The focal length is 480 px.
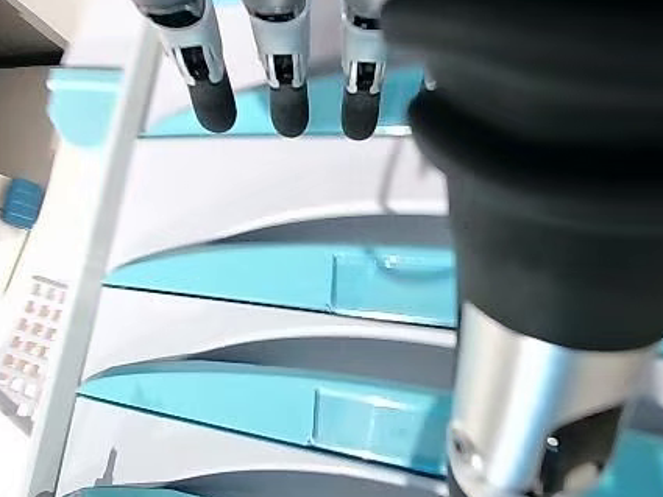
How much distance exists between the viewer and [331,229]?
10.26 inches

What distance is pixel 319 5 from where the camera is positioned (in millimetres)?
317

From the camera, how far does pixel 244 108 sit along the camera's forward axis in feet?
1.01

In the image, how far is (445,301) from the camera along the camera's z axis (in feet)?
0.74

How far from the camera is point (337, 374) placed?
233 millimetres

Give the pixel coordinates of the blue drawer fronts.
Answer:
(340, 284)

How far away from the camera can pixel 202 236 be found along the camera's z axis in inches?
11.48
